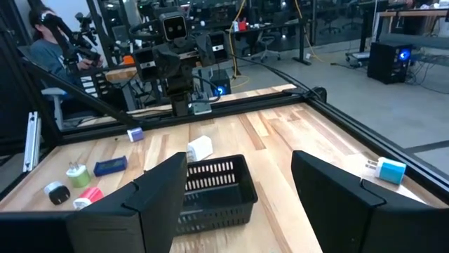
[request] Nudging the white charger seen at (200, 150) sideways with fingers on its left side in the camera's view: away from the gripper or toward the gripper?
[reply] Toward the gripper
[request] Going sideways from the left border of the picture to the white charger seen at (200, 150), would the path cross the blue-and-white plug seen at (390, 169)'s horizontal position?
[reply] No
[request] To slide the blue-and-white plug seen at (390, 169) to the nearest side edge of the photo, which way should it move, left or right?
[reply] Right
